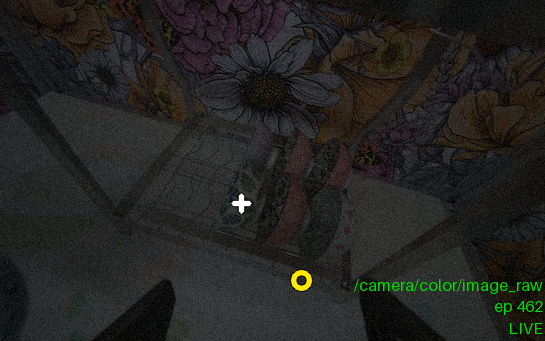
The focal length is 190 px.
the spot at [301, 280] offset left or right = 0.052 metres right
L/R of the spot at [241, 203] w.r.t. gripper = left
